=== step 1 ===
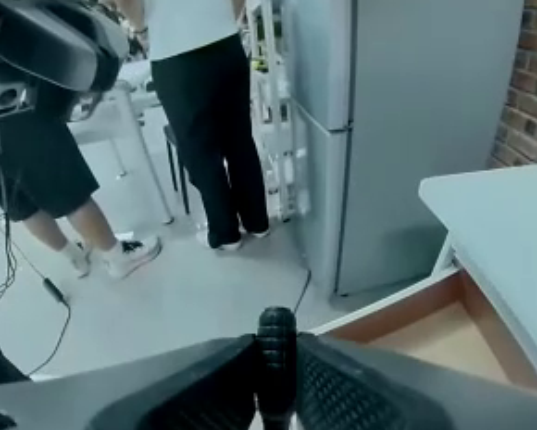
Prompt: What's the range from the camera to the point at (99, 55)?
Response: 130 millimetres

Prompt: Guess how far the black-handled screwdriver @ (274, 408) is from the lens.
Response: 105 millimetres

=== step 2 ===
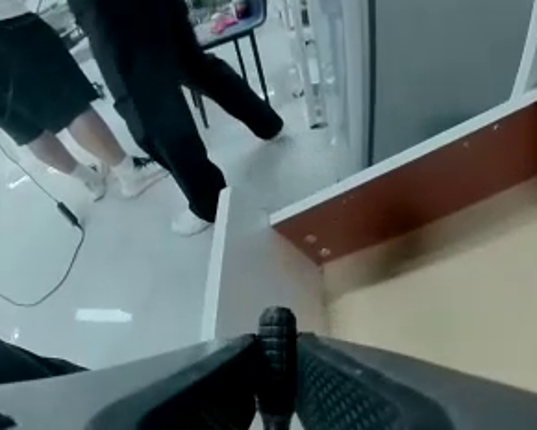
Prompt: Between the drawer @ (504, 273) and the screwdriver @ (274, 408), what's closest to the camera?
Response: the screwdriver

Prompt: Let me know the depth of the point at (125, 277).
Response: 935 millimetres

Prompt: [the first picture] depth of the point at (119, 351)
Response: 956 millimetres

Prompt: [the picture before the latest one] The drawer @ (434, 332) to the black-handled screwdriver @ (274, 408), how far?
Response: 422 millimetres

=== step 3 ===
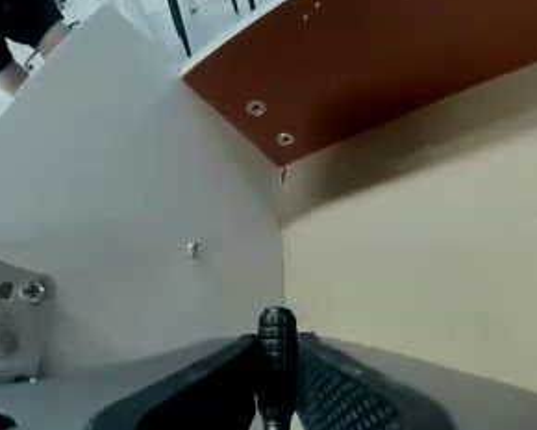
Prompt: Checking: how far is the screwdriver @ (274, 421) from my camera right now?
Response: 105 millimetres

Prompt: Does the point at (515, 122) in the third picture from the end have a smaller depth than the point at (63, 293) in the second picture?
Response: yes

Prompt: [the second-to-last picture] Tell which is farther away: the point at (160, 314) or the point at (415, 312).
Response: the point at (160, 314)

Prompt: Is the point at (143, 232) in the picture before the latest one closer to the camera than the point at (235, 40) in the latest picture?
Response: no

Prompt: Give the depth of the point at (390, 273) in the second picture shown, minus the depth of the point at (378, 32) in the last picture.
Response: 143 millimetres

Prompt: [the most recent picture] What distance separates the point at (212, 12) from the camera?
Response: 1384 millimetres

